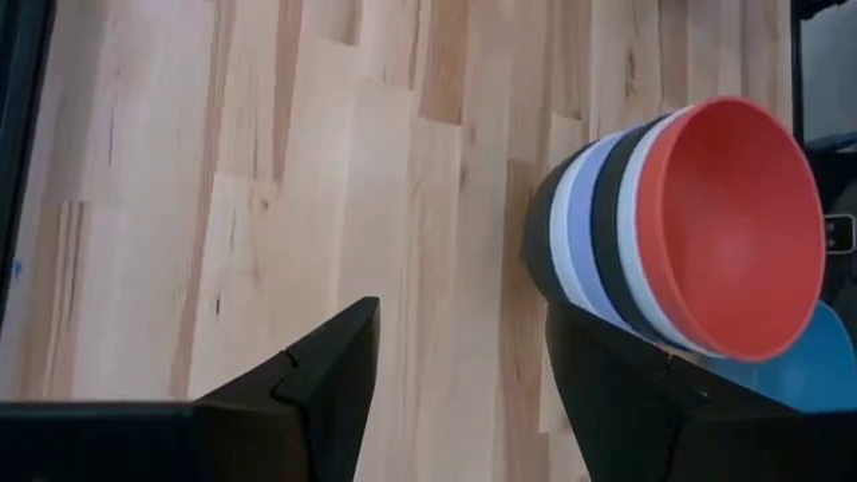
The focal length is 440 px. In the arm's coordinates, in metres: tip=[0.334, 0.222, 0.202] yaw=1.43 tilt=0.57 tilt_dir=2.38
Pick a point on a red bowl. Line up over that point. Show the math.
Red bowl: pixel (730, 222)
Spot straight below the gripper: (341, 302)
Gap right in the picture ~ 0.258 m
Gap up in the picture ~ 0.054 m
Picture right, in the arm's axes = (cos(yaw), sin(yaw)) = (cos(1.43), sin(1.43)) = (0.140, 0.990)
Picture up, in the arm's axes = (-sin(yaw), cos(yaw)) = (-0.990, 0.140)
Move = gap right * picture right + gap up * picture up = 0.258 * (0.140, 0.990) + 0.054 * (-0.990, 0.140) = (-0.017, 0.263) m
Goal = tip + move = (0.334, 0.222) + (-0.017, 0.263) = (0.317, 0.485) m
Length of the move = sqrt((-0.017)**2 + 0.263**2) = 0.264 m
Lined up to begin with (within 0.02 m)? 0.264 >= 0.02, so no
